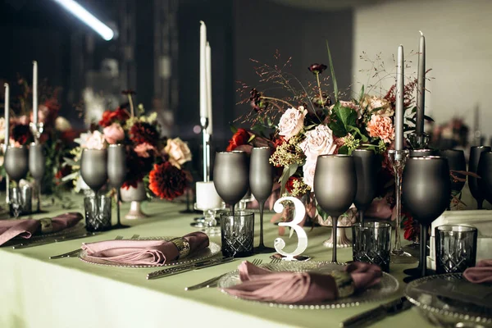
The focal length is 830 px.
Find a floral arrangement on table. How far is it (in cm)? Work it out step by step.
Position in the image: (321, 129)
Edge pixels: (245, 116), (412, 129)
Apparent size = √((412 - 245)² + (129 - 116)²) = 168 px
Physical size ≈ 37.7 cm
Depth = focal length · physical size / apparent size = 830 · 37.7 / 168 = 186.3 cm
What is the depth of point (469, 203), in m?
1.967
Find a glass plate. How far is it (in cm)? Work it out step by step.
Position in the image: (320, 267)
Edge pixels: (223, 277), (395, 290)
Apparent size = √((395 - 223)² + (290 - 277)²) = 172 px
Physical size ≈ 30.4 cm
Depth = focal length · physical size / apparent size = 830 · 30.4 / 172 = 146.7 cm
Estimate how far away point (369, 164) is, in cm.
174.0
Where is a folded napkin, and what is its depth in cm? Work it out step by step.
Position in the image: (303, 284)
Edge pixels: (226, 289), (379, 279)
Apparent size = √((379 - 226)² + (289 - 279)²) = 153 px
Physical size ≈ 25.7 cm
Depth = focal length · physical size / apparent size = 830 · 25.7 / 153 = 139.4 cm
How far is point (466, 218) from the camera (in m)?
1.581
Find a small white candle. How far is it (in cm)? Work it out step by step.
Position in the image: (399, 100)
Edge pixels: (398, 149), (400, 44)
Apparent size = √((400 - 398)² + (149 - 44)²) = 105 px
Physical size ≈ 20.9 cm
Depth = focal length · physical size / apparent size = 830 · 20.9 / 105 = 165.2 cm
